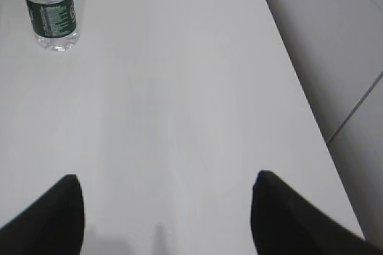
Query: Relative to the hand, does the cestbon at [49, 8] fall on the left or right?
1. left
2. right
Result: 1
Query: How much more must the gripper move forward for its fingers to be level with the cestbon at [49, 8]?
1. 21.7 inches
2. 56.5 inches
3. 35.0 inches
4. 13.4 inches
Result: 4
